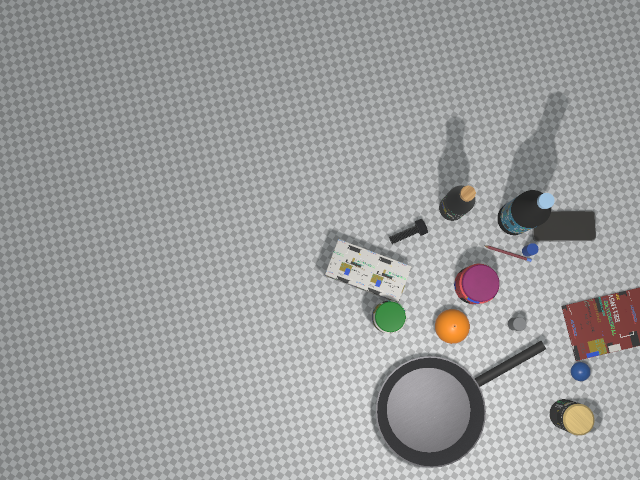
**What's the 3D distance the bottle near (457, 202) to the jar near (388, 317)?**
28 cm

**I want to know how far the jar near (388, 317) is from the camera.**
189 cm

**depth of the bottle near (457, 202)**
185 cm

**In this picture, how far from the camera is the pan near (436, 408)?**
198 cm

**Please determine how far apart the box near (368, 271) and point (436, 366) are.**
26 cm

